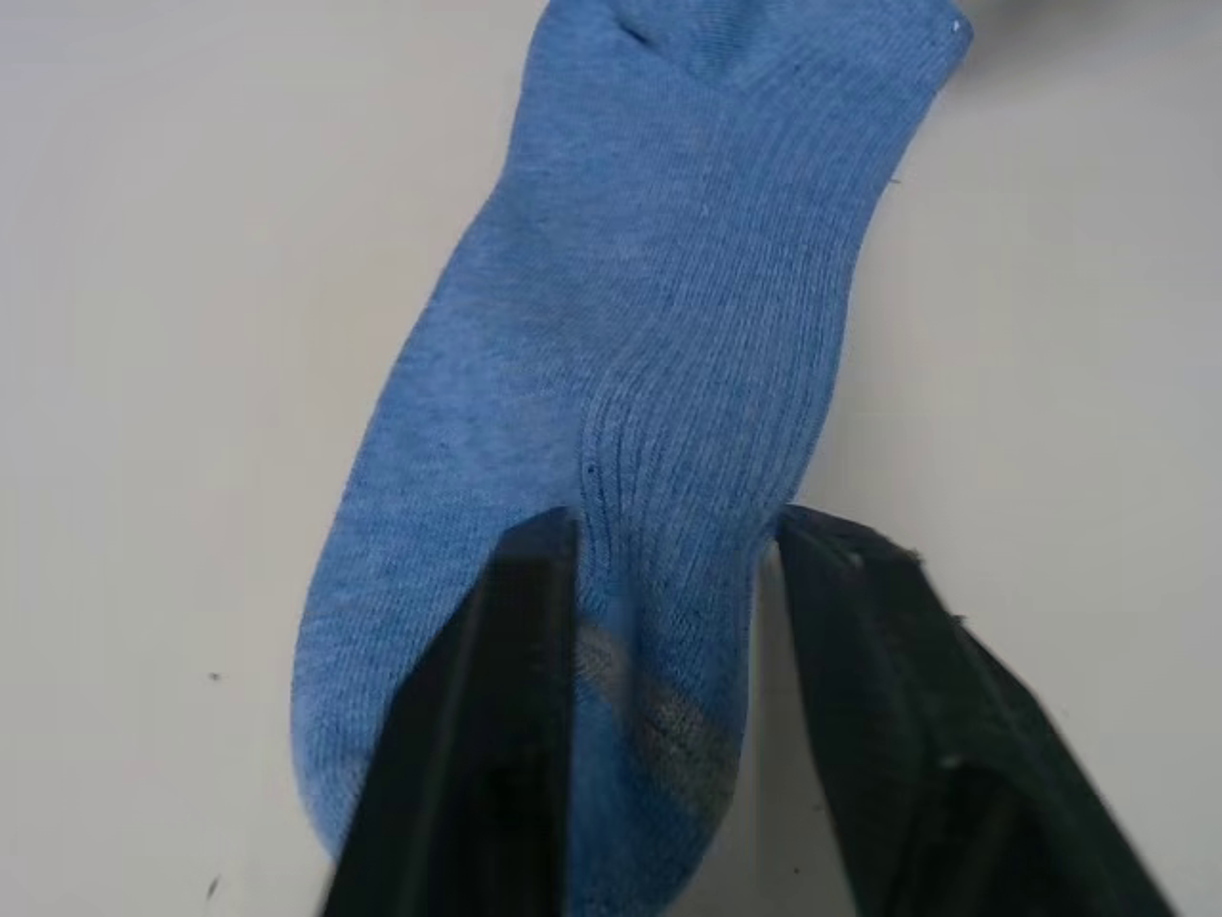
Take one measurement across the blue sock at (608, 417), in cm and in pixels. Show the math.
True span: about 6.5 cm
Endpoints: (403, 352), (798, 477)
Span in pixels = sqrt((798 - 403)^2 + (477 - 352)^2) = 414 px
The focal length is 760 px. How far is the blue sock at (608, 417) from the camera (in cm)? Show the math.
Depth = focal length * true span / span in pixels = 760 * 6.5 / 414 = 11.9 cm
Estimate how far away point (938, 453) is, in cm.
11.4
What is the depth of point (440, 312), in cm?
12.4
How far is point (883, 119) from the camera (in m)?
0.140
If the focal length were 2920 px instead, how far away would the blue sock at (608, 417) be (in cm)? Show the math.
Depth = focal length * true span / span in pixels = 2920 * 6.5 / 414 = 45.8 cm
